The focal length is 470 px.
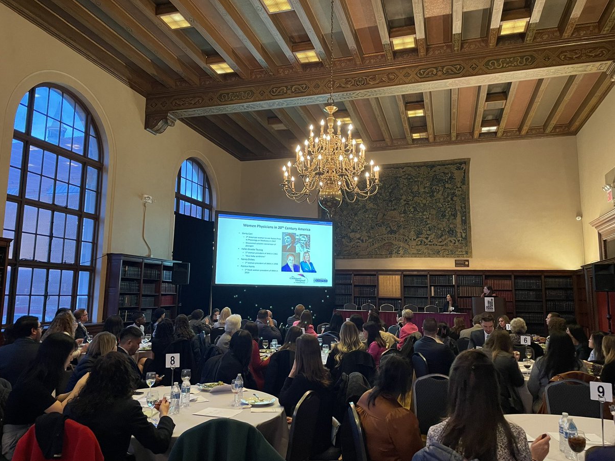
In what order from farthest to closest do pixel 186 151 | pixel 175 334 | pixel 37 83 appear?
pixel 186 151 > pixel 37 83 > pixel 175 334

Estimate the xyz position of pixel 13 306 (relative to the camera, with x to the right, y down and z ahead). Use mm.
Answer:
(-4182, 1080, 6619)

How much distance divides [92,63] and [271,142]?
5.50 meters

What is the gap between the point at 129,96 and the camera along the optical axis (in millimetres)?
9014

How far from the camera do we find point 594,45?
283 inches

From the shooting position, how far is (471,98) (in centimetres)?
985

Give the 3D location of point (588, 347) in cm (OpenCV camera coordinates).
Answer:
(346, 144, 573)

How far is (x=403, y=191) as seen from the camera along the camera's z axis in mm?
12525

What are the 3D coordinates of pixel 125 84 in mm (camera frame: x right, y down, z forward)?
(-3481, -2797, 8889)

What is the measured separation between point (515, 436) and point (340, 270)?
35.5 ft

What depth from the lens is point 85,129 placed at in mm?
8138

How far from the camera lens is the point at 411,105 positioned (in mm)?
10353

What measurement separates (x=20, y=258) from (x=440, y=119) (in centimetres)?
909

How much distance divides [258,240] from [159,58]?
4.30m

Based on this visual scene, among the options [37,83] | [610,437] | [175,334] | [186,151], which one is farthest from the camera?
[186,151]

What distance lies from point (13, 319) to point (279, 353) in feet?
15.1

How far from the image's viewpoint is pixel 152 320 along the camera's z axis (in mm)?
9123

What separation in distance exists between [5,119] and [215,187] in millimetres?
6264

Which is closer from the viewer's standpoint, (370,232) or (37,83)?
(37,83)

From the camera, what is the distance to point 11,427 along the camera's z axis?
2.52 metres

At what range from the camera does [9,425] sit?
2522 millimetres

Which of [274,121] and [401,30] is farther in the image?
[274,121]

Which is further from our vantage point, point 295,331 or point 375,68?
point 375,68
